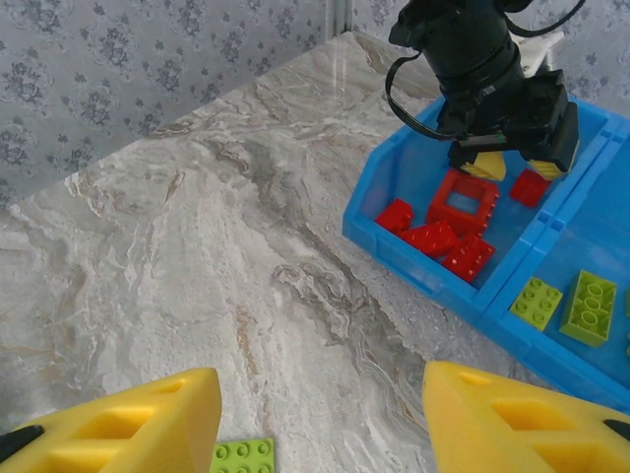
Prompt: Compute the x-y correction (end-effector frame, no approach) needed to point the gripper at the lime green brick at (243, 456). (in cm)
Response: left 6, down 20

Prompt: Given the gripper's current pointing direction, how far ahead of the fingertips is the lime green brick at (243, 456)? (in cm) Leave out the unit.
Response: 12

